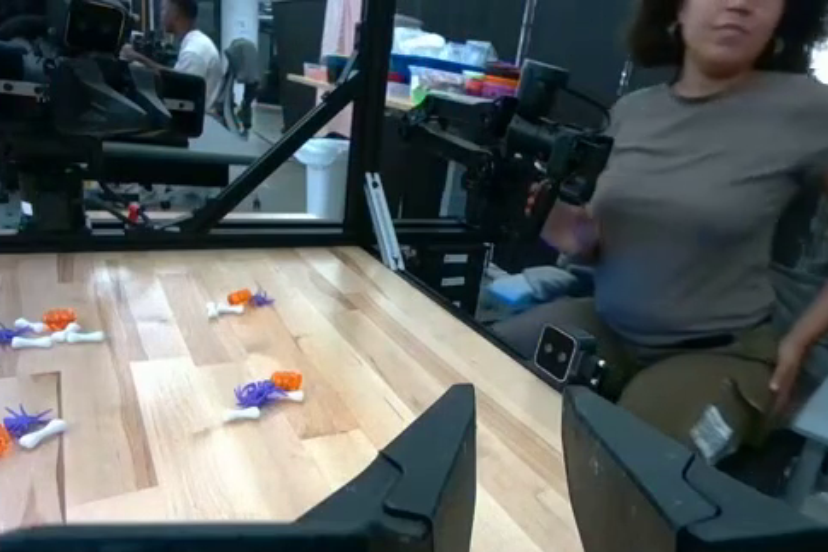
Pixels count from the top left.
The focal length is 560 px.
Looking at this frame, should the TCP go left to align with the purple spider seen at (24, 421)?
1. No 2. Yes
2. Yes
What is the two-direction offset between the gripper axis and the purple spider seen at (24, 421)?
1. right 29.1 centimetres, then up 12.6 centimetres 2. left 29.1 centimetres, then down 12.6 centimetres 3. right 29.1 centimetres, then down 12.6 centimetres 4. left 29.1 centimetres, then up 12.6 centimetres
2. left 29.1 centimetres, then down 12.6 centimetres
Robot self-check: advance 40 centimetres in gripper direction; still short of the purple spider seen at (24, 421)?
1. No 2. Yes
1. No
